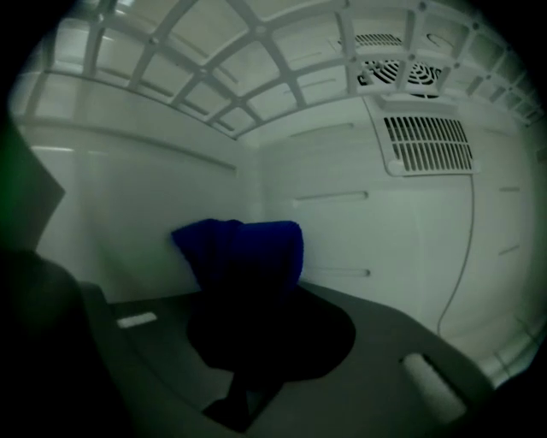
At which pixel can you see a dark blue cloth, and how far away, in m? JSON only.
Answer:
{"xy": [243, 256], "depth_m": 0.094}

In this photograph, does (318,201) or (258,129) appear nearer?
(318,201)

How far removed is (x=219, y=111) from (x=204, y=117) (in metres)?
0.014

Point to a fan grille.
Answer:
[427,141]

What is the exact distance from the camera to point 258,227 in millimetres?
95

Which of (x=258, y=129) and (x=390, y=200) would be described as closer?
(x=390, y=200)

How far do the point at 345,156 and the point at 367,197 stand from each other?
0.035 meters

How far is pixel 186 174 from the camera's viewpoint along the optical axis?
0.229 ft

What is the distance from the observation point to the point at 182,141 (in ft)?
0.216

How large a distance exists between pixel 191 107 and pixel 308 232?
0.129 metres

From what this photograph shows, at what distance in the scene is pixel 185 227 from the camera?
0.265ft

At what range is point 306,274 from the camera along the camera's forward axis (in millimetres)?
103

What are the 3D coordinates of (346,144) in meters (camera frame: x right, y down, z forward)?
(0.056, -0.057, 0.088)

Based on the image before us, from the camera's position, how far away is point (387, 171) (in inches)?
2.99

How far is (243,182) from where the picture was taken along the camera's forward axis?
0.115 m

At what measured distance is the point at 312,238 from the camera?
0.333ft

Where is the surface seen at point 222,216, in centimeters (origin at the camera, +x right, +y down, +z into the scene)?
(-4.0, 0.1, 9.3)
